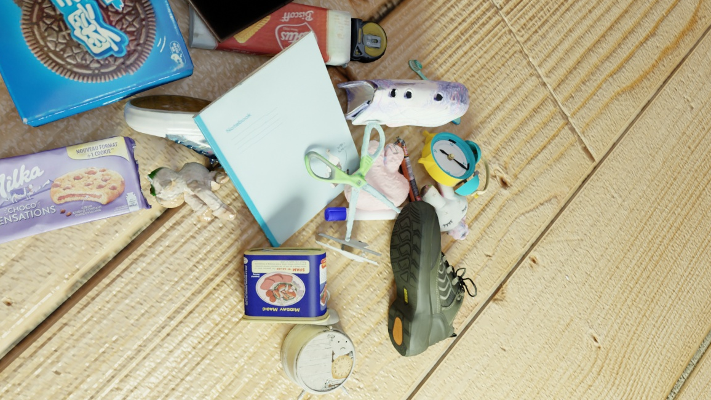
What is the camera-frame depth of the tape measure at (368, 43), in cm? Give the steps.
Edge pixels: (368, 20), (368, 62)
Real size across the line of sight ≈ 6.2 cm
Size in pixels = 62 - 20 = 42 px
Focal length ≈ 560 px
Distance = focal length * real size / size in pixels = 560 * 6.2 / 42 = 82.7 cm
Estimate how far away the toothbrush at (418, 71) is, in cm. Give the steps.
Edge pixels: (411, 59), (459, 124)
Real size across the line of sight ≈ 12.9 cm
Size in pixels = sqrt((459 - 411)^2 + (124 - 59)^2) = 81 px
Distance = focal length * real size / size in pixels = 560 * 12.9 / 81 = 89.2 cm
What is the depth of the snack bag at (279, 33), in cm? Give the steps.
Edge pixels: (190, 18), (351, 38)
Real size across the line of sight ≈ 22.2 cm
Size in pixels = sqrt((351 - 190)^2 + (38 - 18)^2) = 162 px
Distance = focal length * real size / size in pixels = 560 * 22.2 / 162 = 76.7 cm
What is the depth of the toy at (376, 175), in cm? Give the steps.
Edge pixels: (375, 140), (375, 211)
Real size across the line of sight ≈ 10.6 cm
Size in pixels = 211 - 140 = 71 px
Distance = focal length * real size / size in pixels = 560 * 10.6 / 71 = 83.6 cm
